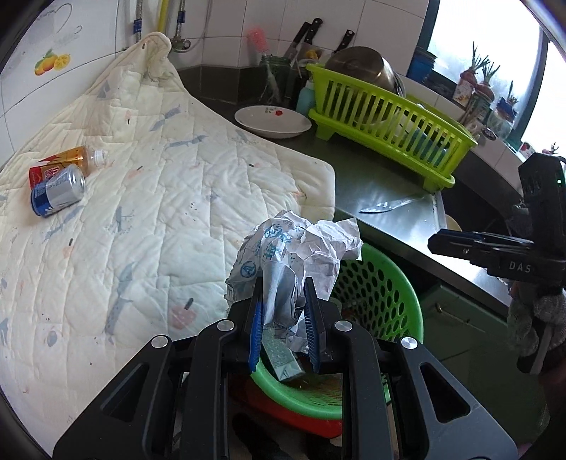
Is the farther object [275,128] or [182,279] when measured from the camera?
[275,128]

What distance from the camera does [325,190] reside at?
33.2 cm

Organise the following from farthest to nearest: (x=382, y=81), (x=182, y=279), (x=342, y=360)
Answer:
(x=382, y=81)
(x=182, y=279)
(x=342, y=360)

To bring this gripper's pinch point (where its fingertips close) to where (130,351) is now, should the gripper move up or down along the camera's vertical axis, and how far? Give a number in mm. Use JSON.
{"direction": "down", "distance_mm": 86}

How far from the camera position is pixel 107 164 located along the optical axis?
0.313 metres

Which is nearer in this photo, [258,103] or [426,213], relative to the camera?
[426,213]

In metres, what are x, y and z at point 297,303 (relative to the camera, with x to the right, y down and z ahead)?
(0.007, 0.041, 0.115)

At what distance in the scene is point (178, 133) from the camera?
0.392 m

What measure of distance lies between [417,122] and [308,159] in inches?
10.19

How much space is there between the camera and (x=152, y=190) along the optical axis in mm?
288

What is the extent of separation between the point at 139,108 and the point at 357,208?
0.509 meters

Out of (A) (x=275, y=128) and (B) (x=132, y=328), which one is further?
(A) (x=275, y=128)

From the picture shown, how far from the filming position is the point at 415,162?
40.5 cm

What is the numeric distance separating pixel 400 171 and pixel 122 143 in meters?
0.660

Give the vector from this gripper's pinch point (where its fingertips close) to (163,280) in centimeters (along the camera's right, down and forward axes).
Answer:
(-13.1, 2.1, 7.6)

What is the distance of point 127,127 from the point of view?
348 millimetres

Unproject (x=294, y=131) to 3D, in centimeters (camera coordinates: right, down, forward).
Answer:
(2.4, -23.4, 48.8)

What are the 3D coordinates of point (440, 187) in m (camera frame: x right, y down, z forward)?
(0.406, -0.106, 0.455)

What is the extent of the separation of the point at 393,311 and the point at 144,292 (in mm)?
364

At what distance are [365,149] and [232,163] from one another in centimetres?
35.9

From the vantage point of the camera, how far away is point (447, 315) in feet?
1.176

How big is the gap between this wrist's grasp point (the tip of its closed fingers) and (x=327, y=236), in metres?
0.041

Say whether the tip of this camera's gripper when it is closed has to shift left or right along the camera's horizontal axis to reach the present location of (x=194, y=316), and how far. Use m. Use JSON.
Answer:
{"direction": "left", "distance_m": 0.090}

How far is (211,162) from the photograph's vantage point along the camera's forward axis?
1.149 ft

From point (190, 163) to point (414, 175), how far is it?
20.80 inches

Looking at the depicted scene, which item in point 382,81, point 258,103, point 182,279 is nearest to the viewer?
point 182,279

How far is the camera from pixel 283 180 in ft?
1.124
